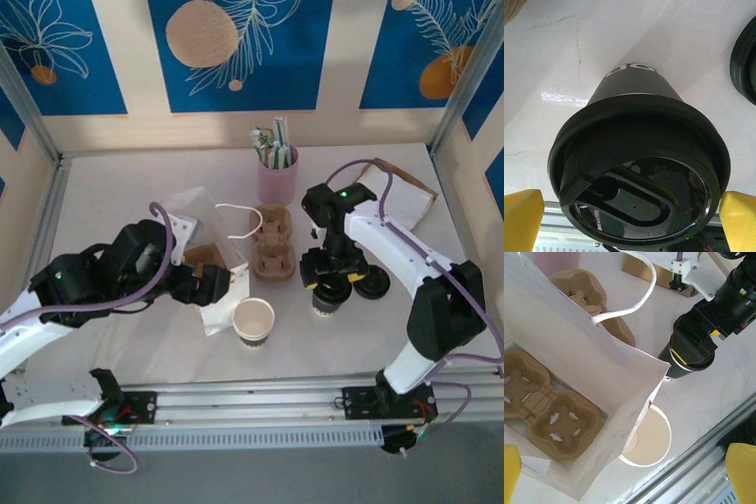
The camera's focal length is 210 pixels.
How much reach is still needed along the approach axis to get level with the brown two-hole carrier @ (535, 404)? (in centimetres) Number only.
21.2
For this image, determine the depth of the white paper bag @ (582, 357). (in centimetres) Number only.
24.5
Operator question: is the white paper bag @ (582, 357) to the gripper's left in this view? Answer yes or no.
Yes.
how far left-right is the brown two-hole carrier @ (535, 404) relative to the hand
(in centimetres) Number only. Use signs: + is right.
-14.0
